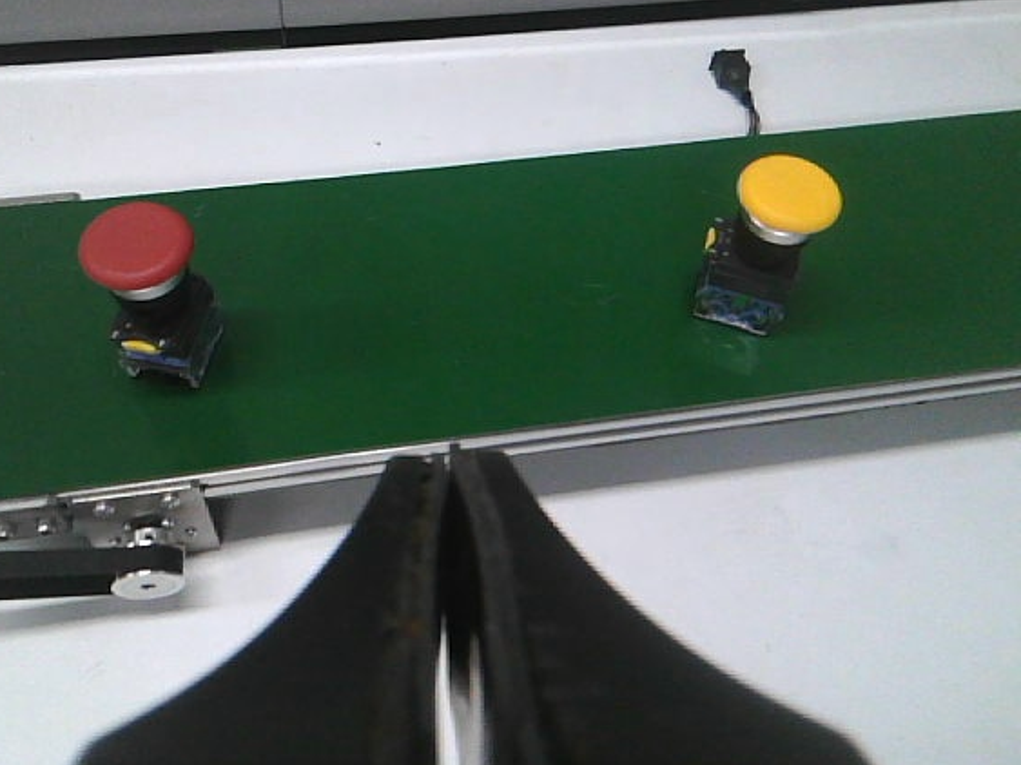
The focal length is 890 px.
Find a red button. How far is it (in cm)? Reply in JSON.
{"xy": [136, 247], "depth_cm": 31.3}
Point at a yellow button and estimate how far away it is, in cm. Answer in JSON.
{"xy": [789, 193], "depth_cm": 33.3}
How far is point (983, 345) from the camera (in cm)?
38.5
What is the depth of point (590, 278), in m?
0.400
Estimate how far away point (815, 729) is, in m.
0.060
